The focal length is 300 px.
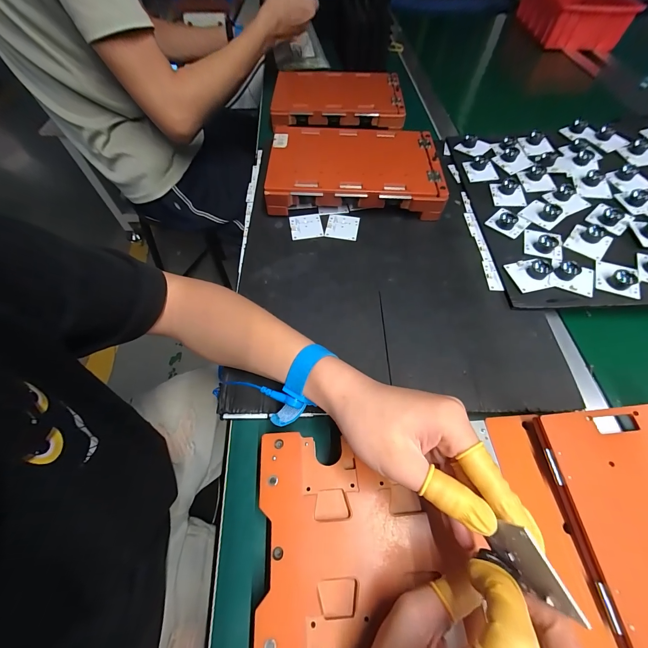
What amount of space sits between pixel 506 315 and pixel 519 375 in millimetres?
75

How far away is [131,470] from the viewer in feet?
1.03

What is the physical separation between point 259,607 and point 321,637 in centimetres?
4.5

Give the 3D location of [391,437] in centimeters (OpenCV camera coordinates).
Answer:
(4.3, 7.2, 18.8)

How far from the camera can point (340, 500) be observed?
23.8 cm

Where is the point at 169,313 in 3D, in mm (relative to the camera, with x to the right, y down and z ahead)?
(-155, -10, 299)

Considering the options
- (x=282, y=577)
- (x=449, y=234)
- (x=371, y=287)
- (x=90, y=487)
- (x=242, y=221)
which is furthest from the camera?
(x=242, y=221)

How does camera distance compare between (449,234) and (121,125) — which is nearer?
(449,234)

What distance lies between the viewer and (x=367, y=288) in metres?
0.37

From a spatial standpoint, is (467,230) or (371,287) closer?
(371,287)

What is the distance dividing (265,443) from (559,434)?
0.794 ft

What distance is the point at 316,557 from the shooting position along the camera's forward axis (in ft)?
0.72

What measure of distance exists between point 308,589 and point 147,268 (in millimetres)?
306

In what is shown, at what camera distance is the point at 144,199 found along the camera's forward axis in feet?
2.09

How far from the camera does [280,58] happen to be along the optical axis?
2.274 ft

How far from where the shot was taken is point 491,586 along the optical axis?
143mm

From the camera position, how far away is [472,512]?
6.55 inches

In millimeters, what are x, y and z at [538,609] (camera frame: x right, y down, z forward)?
(101, 135, 141)

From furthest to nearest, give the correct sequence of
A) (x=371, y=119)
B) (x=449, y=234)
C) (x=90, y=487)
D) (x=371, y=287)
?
(x=371, y=119) → (x=449, y=234) → (x=371, y=287) → (x=90, y=487)

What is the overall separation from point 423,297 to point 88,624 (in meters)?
0.44

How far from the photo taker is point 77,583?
24.1 centimetres

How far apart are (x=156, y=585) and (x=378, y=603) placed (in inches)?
12.27

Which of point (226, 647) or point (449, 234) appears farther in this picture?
point (449, 234)
